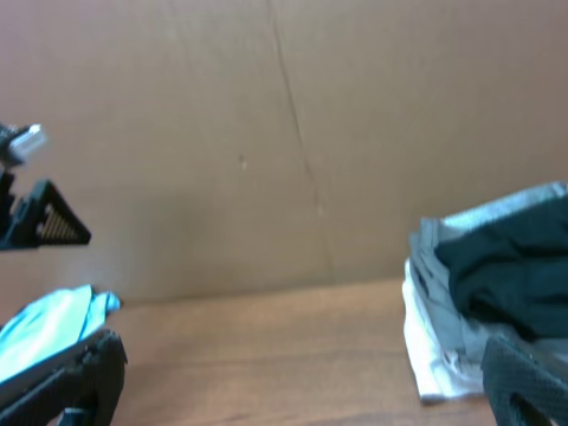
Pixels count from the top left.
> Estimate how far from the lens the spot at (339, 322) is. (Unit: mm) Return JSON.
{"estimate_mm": 593}
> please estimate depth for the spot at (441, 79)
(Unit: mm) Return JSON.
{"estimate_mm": 525}
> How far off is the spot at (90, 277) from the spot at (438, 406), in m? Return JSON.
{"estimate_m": 0.673}
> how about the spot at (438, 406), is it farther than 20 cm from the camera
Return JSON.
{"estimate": true}
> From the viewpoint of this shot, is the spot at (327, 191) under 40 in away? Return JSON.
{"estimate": true}
